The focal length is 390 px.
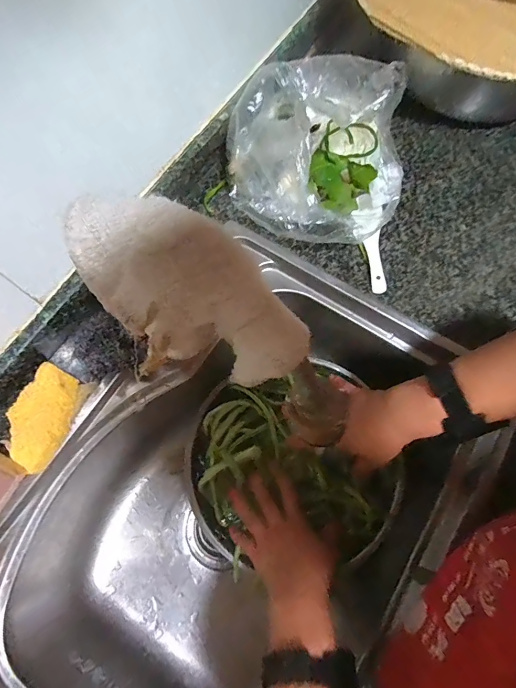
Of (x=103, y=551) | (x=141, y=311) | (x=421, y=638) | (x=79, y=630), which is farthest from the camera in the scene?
(x=103, y=551)

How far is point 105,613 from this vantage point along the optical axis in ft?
1.725

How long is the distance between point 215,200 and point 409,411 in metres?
0.373

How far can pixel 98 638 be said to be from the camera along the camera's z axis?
1.648 ft

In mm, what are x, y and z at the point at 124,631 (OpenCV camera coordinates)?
(-182, 390, 523)

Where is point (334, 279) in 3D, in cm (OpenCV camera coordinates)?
(9.8, -8.3, 49.3)

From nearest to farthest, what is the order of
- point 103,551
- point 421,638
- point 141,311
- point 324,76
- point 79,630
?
point 141,311 → point 421,638 → point 324,76 → point 79,630 → point 103,551

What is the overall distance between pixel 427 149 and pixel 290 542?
0.560 meters

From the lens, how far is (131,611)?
0.538 meters

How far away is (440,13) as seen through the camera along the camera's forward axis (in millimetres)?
447

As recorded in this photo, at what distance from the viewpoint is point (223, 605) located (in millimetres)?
629

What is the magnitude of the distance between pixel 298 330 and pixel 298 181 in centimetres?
27.1

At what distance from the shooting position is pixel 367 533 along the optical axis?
18.97 inches

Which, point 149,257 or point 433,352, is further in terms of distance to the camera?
point 433,352

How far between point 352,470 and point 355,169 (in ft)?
1.267

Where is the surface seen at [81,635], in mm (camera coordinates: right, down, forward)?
(-226, 373, 492)

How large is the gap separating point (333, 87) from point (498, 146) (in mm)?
280

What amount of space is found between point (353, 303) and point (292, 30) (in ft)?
1.361

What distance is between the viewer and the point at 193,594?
1.826 feet

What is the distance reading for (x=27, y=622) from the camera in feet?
1.505

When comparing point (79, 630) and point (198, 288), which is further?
point (79, 630)

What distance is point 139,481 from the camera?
59.8 cm

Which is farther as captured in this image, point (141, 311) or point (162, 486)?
point (162, 486)
